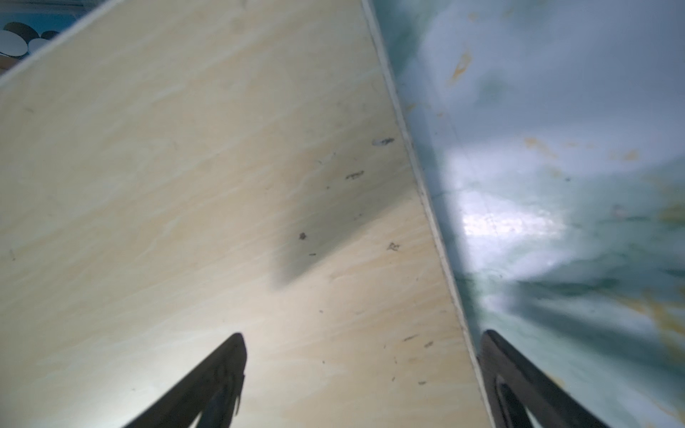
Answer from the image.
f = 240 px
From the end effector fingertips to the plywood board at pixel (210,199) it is 4 inches.
